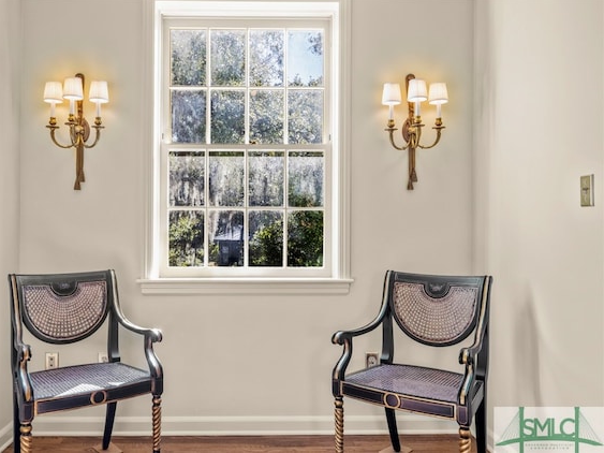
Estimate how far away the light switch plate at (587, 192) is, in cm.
185.8
